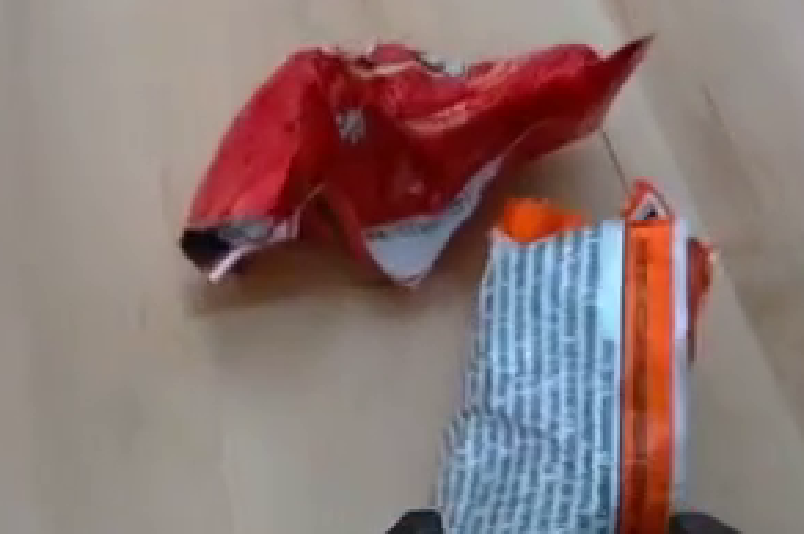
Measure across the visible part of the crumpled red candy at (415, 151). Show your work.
Actual size: about 3.5 cm
Edge pixels: (412, 47), (419, 278)
Size in the image = sqrt((419 - 412)^2 + (278 - 47)^2) = 231 px
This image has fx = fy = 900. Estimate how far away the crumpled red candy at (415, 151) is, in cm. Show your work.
Depth = focal length * actual size / size in the image = 900 * 3.5 / 231 = 13.6 cm
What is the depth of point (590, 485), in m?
0.108
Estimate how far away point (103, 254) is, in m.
0.139
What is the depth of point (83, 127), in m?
0.149
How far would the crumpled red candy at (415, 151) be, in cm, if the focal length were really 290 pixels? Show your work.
Depth = focal length * actual size / size in the image = 290 * 3.5 / 231 = 4.4 cm
